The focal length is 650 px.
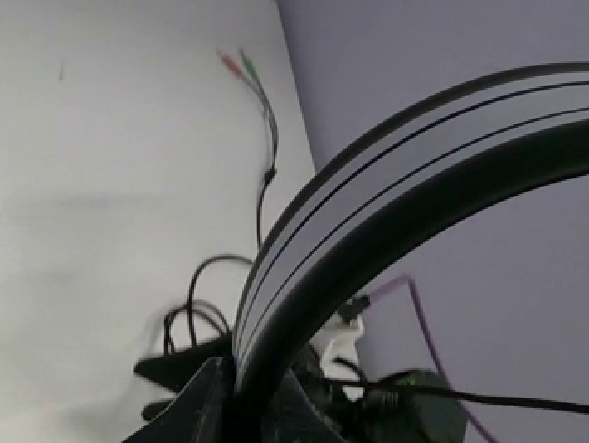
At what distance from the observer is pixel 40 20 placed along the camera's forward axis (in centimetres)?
62.4

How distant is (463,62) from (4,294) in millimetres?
661

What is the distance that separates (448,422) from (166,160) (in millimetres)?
416

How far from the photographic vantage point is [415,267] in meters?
0.946

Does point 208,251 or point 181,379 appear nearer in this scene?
point 181,379

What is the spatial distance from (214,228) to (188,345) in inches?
6.03

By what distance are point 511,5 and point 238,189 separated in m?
0.421

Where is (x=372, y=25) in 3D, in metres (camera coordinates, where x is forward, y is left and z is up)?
(0.969, -0.110, 0.276)

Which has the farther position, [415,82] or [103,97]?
[415,82]

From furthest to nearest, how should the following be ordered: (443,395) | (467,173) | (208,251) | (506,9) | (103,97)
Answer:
1. (506,9)
2. (208,251)
3. (103,97)
4. (443,395)
5. (467,173)

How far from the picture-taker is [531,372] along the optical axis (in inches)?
34.06

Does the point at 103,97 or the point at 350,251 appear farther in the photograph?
the point at 103,97

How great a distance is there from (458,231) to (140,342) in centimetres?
49.0

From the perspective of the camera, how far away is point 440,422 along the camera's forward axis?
1.561ft

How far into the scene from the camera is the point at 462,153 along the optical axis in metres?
0.104

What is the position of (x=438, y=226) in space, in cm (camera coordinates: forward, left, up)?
(10.1, -2.2, -0.1)

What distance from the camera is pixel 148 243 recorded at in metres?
0.666

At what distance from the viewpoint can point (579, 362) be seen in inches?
32.85

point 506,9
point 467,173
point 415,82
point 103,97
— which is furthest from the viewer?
point 415,82

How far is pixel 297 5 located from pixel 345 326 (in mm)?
664

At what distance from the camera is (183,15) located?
82.1 centimetres

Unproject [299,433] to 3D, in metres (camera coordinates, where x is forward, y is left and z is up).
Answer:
(0.094, -0.001, -0.032)

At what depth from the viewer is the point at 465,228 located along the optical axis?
2.979 feet
